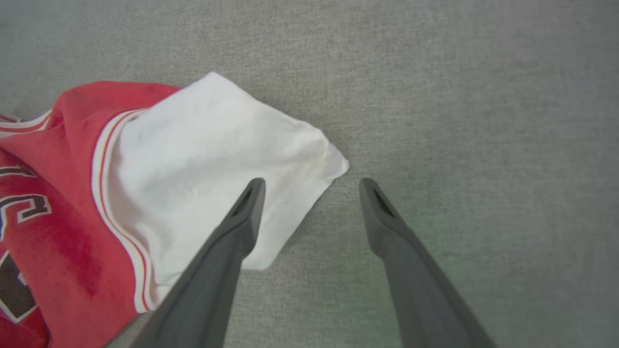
Which is the far one, point (x=359, y=238) or point (x=137, y=20)?
[1] point (x=137, y=20)
[2] point (x=359, y=238)
1
depth from camera for point (x=110, y=176)
[1] 3.4 centimetres
[2] 5.1 centimetres
[3] 7.6 centimetres
[4] 11.3 centimetres
4
Which one is closer to the lens, point (x=384, y=204) or point (x=421, y=222), in this image?
[1] point (x=421, y=222)
[2] point (x=384, y=204)
2
Please determine how far apart point (x=110, y=176) and point (x=441, y=85) are.
[1] 17.9 centimetres
[2] 37.8 centimetres
[3] 79.7 centimetres
[4] 168.1 centimetres
1
Range to point (x=339, y=147)?
[1] 13.4 centimetres
[2] 24.1 centimetres
1
Is point (x=441, y=85) in excess of 30 centimetres from the lens?
[1] No
[2] Yes
1
What's the 3D distance point (x=359, y=238) to point (x=384, y=204)?
[1] 4.2 centimetres
[2] 2.0 centimetres
1
Determine the distance from point (x=421, y=222) to point (x=137, y=20).
[1] 25.9 centimetres
[2] 36.5 centimetres
1
